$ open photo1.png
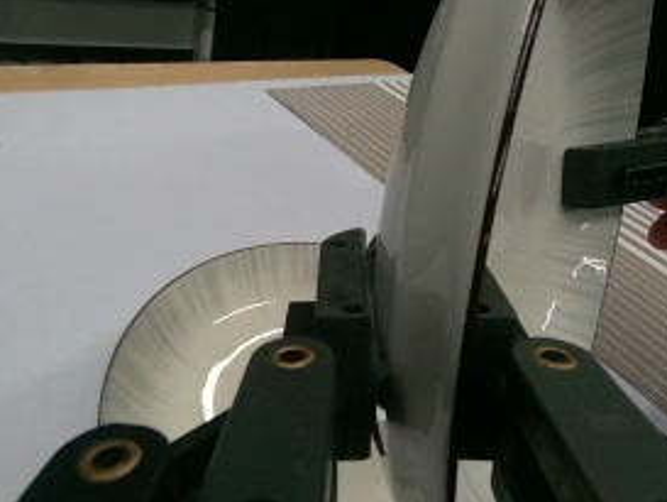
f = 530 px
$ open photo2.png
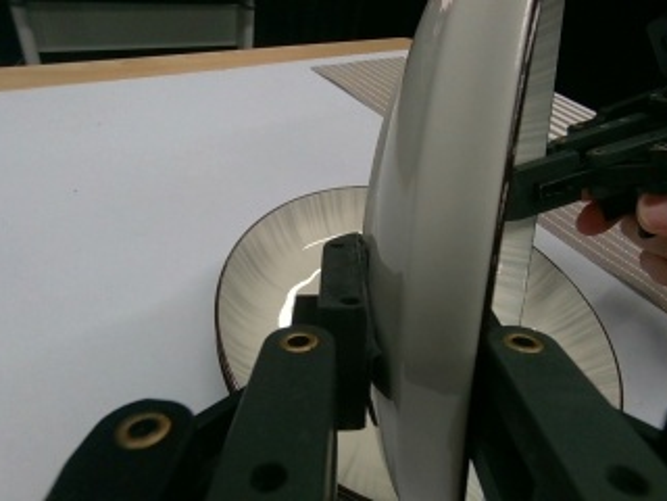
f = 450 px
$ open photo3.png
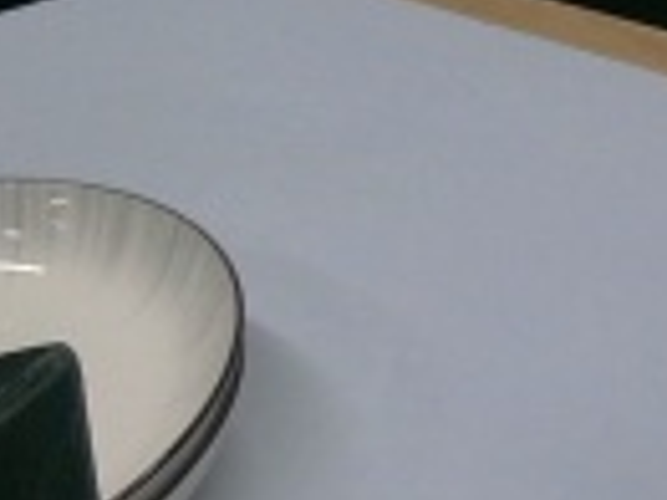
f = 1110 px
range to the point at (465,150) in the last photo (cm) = 44.7
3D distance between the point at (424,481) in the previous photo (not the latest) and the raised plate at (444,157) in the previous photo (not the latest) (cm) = 5.2
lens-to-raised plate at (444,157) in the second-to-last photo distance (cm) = 6.4
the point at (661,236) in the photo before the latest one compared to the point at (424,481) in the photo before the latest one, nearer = point at (424,481) in the photo before the latest one
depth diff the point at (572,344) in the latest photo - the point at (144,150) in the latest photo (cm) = -13.9
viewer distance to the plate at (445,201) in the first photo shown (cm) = 6.9
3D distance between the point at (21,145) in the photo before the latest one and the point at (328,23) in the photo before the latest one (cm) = 139.2
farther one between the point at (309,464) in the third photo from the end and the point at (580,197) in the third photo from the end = point at (580,197) in the third photo from the end
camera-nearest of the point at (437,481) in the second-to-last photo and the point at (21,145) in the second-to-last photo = point at (437,481) in the second-to-last photo
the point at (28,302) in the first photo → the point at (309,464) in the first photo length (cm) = 24.3
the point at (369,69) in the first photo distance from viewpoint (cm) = 68.9
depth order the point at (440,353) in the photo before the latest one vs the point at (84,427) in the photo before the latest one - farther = point at (84,427) in the photo before the latest one
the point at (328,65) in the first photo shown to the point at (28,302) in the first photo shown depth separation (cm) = 42.1
